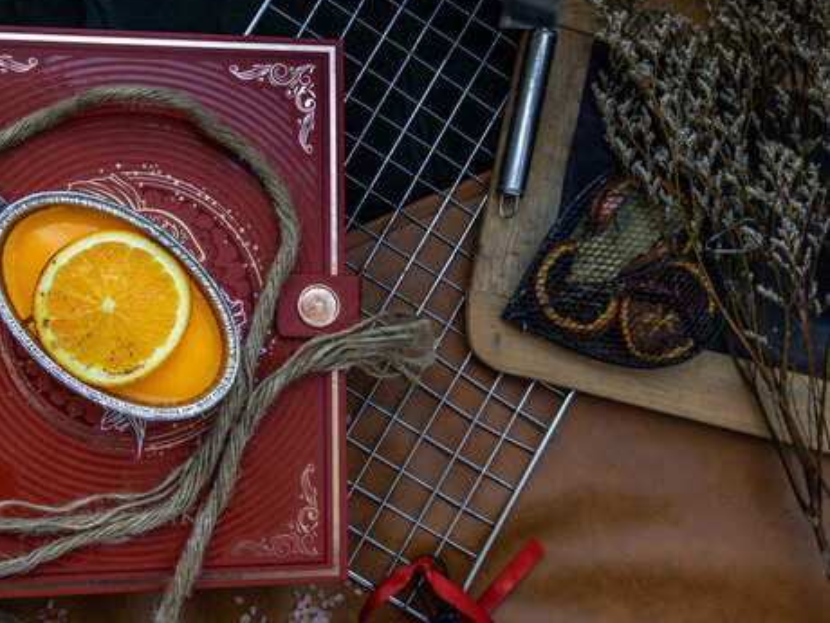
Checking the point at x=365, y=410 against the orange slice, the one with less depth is the orange slice.
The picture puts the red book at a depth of 57.3 centimetres.
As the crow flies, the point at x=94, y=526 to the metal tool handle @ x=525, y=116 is 28.4 centimetres.
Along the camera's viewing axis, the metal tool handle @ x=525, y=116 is 63.8 centimetres out.
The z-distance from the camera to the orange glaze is 54.7 centimetres.
